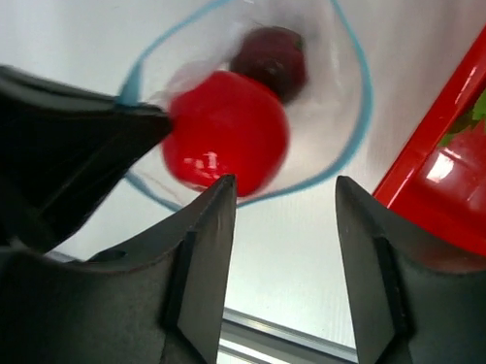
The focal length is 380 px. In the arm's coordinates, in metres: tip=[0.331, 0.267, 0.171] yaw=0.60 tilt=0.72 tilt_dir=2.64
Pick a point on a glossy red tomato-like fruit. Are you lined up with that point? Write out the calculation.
Glossy red tomato-like fruit: at (225, 131)
Where the gripper would land if lowered vertically: (362, 113)
Offset right in the picture ≈ -0.050 m
Offset up in the picture ≈ 0.009 m (measured parallel to the ground, though from here the point appears below the landing spot)
Picture right, in the arm's axes = (cos(yaw), sin(yaw)) = (cos(0.60), sin(0.60)) = (0.825, 0.565)
Picture up, in the arm's axes = (-sin(yaw), cos(yaw)) = (-0.565, 0.825)
Move = offset right × picture right + offset up × picture up = -0.050 × (0.825, 0.565) + 0.009 × (-0.565, 0.825) = (-0.046, -0.021) m
Goal = tip + move = (0.331, 0.267) + (-0.046, -0.021) = (0.285, 0.246) m
Distance to move = √((-0.046)² + (-0.021)²) = 0.051 m
Lined up (within 0.02 m)? 0.051 ≥ 0.02, so no
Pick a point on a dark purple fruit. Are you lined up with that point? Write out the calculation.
Dark purple fruit: at (270, 58)
Where the gripper would land if lowered vertically: (362, 113)
Offset right in the picture ≈ -0.049 m
Offset up in the picture ≈ 0.043 m
Picture right, in the arm's axes = (cos(yaw), sin(yaw)) = (cos(0.60), sin(0.60)) = (0.825, 0.565)
Picture up, in the arm's axes = (-sin(yaw), cos(yaw)) = (-0.565, 0.825)
Move = offset right × picture right + offset up × picture up = -0.049 × (0.825, 0.565) + 0.043 × (-0.565, 0.825) = (-0.065, 0.008) m
Goal = tip + move = (0.331, 0.267) + (-0.065, 0.008) = (0.266, 0.275) m
Distance to move = √((-0.065)² + 0.008²) = 0.065 m
Lined up (within 0.02 m)? 0.065 ≥ 0.02, so no
